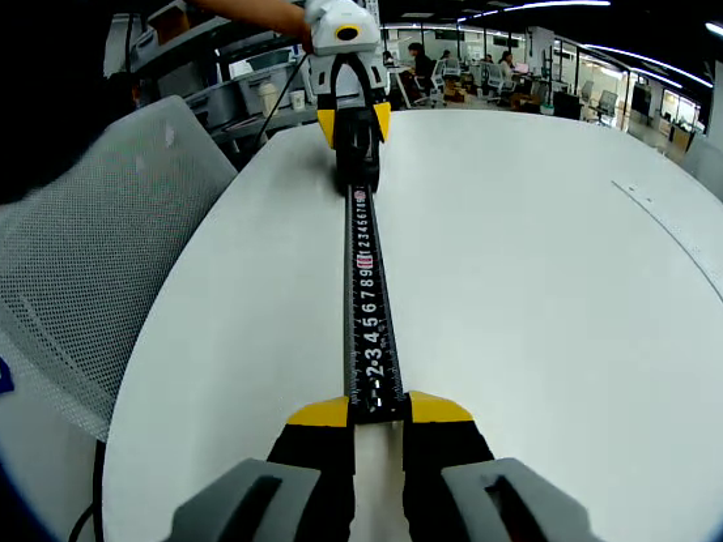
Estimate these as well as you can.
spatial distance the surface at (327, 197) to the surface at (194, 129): 28.0 centimeters
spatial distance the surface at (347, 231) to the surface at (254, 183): 22.0 centimeters
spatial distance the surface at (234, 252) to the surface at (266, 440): 17.8 centimeters
